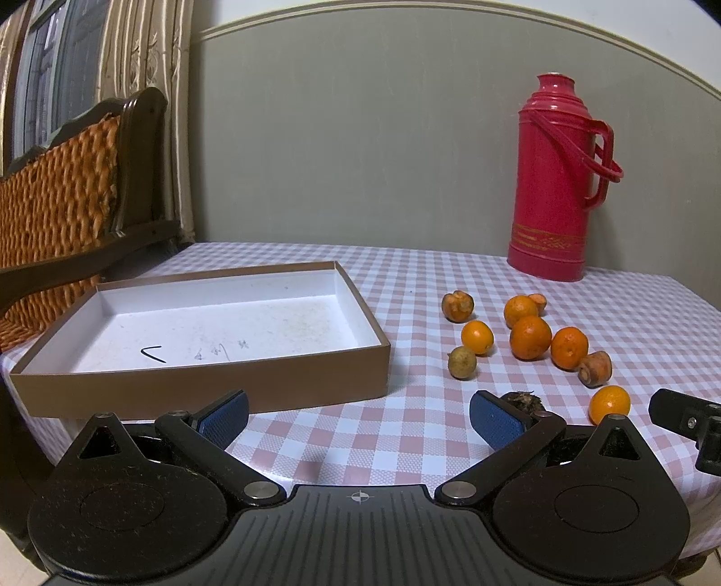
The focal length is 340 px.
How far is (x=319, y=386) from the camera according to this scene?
229 millimetres

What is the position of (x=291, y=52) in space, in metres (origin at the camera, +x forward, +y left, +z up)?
(0.554, 0.147, 0.556)

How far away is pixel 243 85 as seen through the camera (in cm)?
59.9

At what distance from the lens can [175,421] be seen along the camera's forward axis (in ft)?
0.28

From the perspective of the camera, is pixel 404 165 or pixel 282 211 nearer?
pixel 404 165

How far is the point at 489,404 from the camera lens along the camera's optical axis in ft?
0.40

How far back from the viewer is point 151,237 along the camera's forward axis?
0.60 meters

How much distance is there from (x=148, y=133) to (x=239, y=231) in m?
0.34

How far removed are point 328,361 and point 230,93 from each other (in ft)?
2.34

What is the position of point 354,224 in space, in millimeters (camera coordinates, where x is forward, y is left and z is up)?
(685, 12, 180)

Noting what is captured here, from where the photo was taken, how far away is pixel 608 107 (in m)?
0.46

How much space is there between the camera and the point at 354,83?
1.856ft

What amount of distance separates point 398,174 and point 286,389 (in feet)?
1.75

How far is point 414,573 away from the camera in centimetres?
4.0

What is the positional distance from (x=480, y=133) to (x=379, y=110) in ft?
0.67

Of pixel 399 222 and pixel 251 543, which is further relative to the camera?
pixel 399 222

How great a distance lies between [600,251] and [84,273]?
3.310 ft

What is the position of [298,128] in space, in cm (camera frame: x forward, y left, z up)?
(62.3, 12.9, 38.3)

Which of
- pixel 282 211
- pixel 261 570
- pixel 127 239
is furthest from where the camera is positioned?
pixel 282 211

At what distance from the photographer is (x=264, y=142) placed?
2.125 feet

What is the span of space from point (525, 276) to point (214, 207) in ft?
2.26

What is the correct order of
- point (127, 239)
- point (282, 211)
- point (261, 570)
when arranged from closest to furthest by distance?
point (261, 570), point (127, 239), point (282, 211)

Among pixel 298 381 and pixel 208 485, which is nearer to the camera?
pixel 208 485
